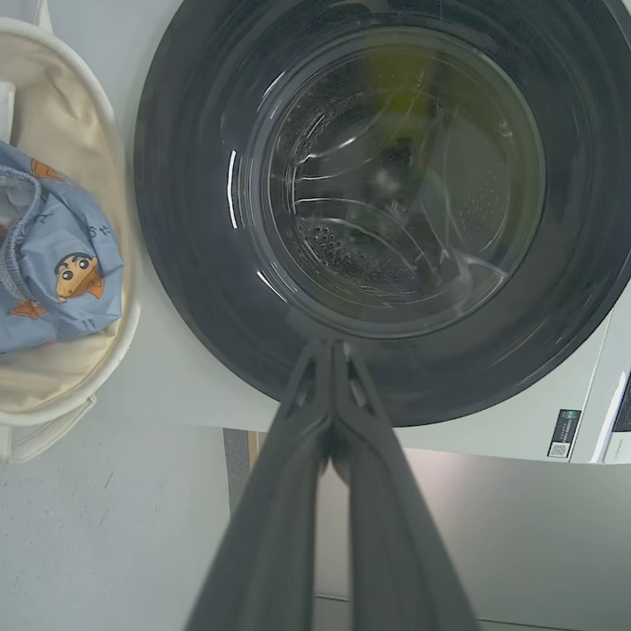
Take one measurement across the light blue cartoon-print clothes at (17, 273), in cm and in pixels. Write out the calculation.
True span ≈ 18.1 cm
Opposite edges: (3, 140), (25, 348)
Apparent span = √((25 - 3)² + (348 - 140)²) = 209 px
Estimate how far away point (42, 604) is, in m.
0.638
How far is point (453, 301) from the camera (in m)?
0.459
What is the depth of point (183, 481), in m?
1.100
